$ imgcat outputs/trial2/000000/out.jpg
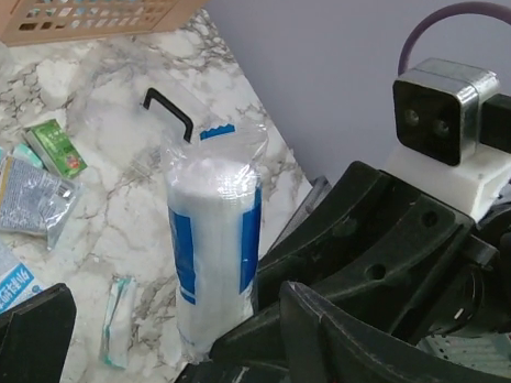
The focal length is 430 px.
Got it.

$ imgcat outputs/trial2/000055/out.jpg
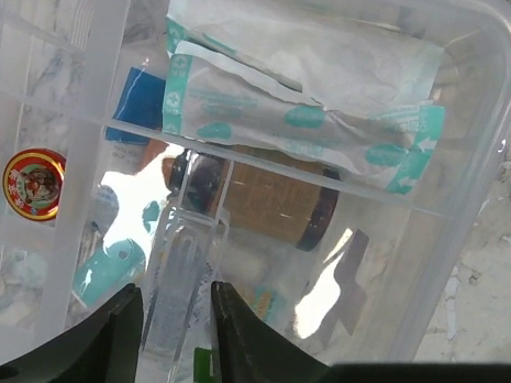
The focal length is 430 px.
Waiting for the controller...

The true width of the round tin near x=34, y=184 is 21 millimetres.
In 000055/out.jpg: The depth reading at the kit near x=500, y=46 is 119 millimetres.
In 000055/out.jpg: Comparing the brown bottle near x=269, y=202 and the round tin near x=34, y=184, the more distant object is the brown bottle.
